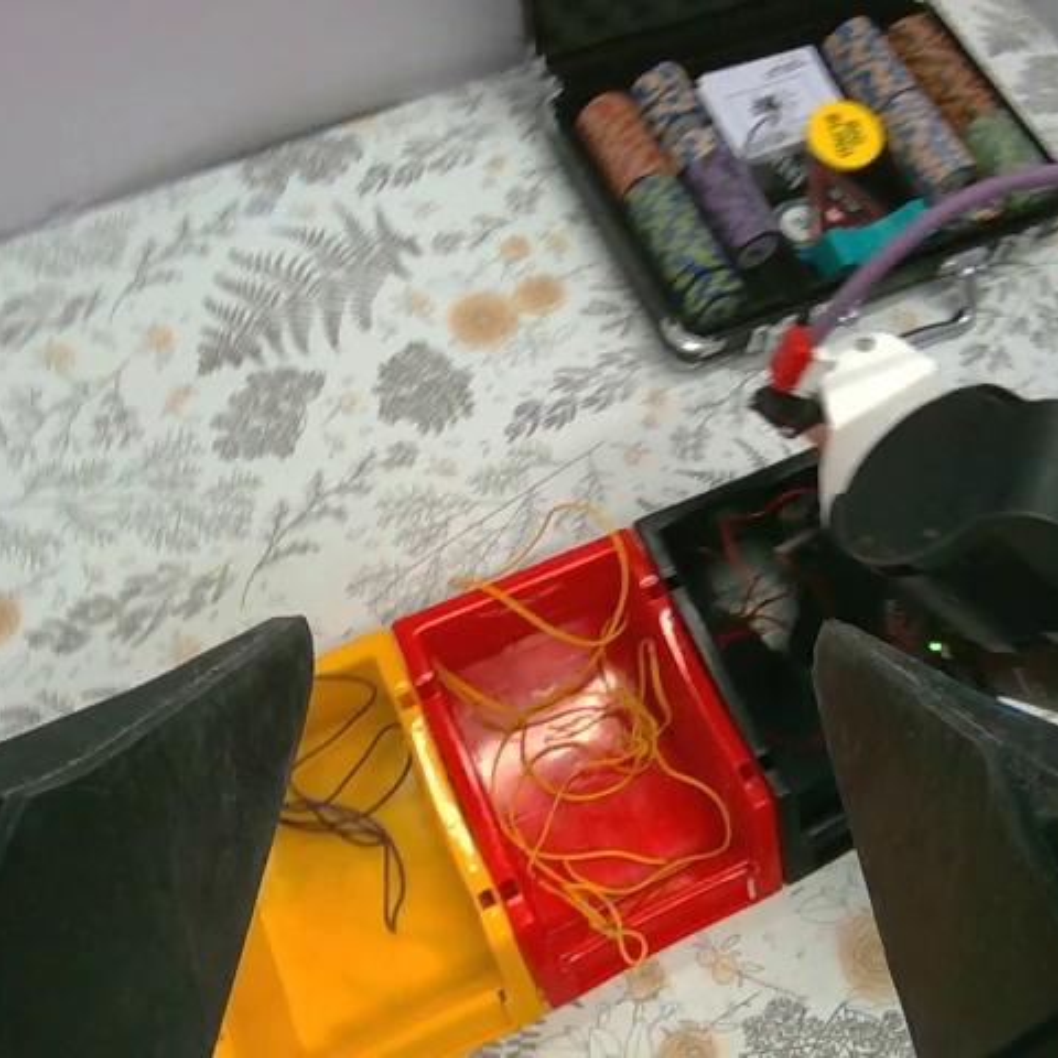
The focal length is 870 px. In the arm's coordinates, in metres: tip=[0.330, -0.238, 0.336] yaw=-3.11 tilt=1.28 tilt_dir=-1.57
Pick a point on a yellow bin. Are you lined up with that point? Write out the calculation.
Yellow bin: pixel (331, 986)
Going straight down, the gripper lands at: (519, 815)
Offset right in the image ≈ -0.085 m
Offset up in the image ≈ -0.077 m
Image right, in the arm's axes = (cos(yaw), sin(yaw)) = (cos(-3.11), sin(-3.11)) = (-1.000, -0.032)
Image up, in the arm's axes = (-sin(yaw), cos(yaw)) = (0.032, -1.000)
Move = offset right * image right + offset up * image up = -0.085 * (-1.000, -0.032) + (-0.077) * (0.032, -1.000) = (0.083, 0.080) m
Goal = tip + move = (0.330, -0.238) + (0.083, 0.080) = (0.413, -0.158) m
Distance to move = sqrt(0.083^2 + 0.080^2) = 0.115 m
Lined up (within 0.02 m)? 0.115 >= 0.02, so no
